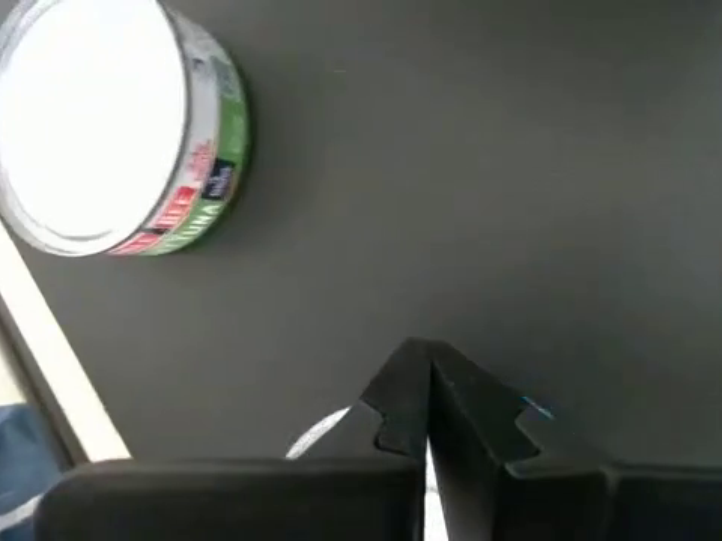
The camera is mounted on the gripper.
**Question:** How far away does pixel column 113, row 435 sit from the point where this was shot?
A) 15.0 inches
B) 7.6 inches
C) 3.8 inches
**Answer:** B)

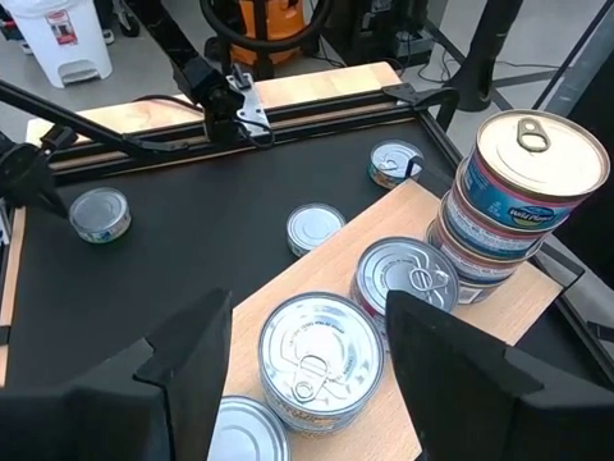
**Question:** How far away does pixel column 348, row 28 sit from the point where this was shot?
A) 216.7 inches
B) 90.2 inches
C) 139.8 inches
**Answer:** B)

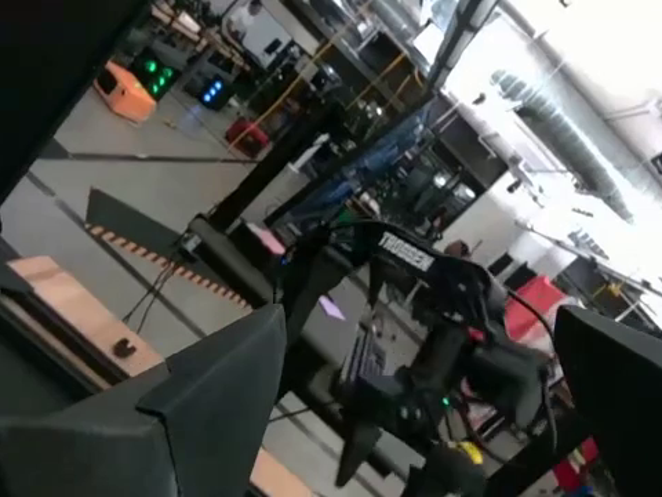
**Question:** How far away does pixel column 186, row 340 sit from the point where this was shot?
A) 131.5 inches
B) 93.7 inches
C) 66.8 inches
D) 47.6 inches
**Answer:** B)

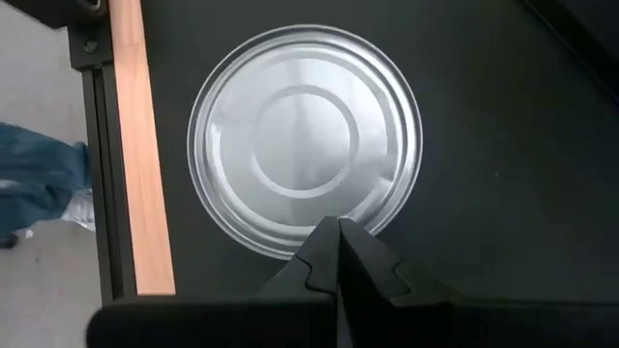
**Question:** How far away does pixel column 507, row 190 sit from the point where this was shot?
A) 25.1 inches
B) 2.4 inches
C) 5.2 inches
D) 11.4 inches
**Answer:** C)

